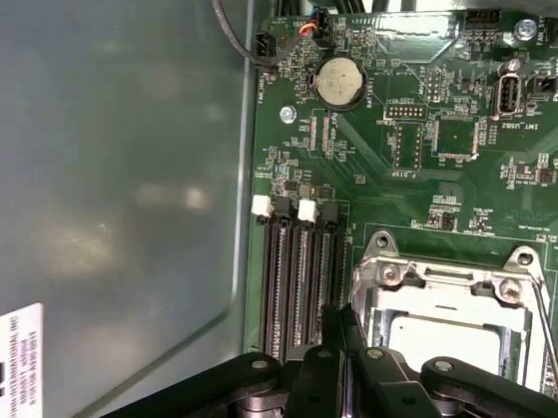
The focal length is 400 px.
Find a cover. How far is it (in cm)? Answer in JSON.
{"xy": [444, 284], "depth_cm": 15.6}
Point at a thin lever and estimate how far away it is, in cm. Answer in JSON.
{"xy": [544, 334], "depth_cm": 14.9}
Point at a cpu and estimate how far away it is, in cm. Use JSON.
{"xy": [439, 344], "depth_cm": 15.6}
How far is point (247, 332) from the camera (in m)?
0.188
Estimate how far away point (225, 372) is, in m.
0.104
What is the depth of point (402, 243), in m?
0.166
